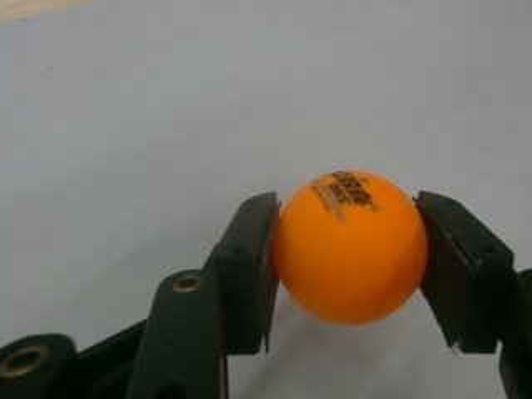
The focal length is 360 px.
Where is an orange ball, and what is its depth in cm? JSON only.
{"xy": [349, 240], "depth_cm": 6.8}
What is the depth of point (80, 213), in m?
0.143
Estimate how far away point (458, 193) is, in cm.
18.1
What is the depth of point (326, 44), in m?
0.235
